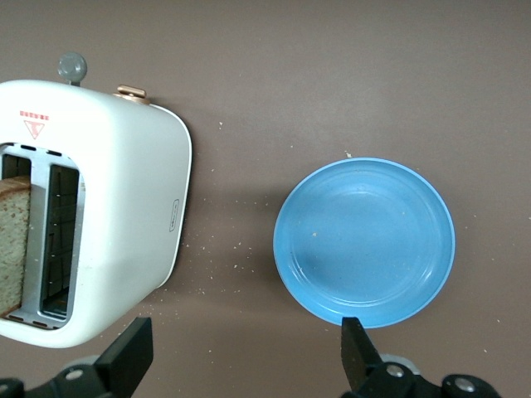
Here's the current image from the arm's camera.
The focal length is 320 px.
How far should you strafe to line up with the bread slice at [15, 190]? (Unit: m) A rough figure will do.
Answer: left 0.18 metres
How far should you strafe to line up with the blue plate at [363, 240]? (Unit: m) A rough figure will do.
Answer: right 0.12 metres
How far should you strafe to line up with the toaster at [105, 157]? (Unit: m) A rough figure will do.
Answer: left 0.11 metres
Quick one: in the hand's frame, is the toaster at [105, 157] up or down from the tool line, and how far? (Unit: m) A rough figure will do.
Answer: up 0.09 metres
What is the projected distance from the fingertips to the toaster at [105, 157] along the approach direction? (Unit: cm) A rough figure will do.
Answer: 9 centimetres
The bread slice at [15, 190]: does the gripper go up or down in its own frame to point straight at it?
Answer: up
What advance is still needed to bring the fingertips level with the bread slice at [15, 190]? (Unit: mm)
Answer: 85 millimetres
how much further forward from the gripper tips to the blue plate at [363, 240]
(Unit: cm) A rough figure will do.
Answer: 22 centimetres
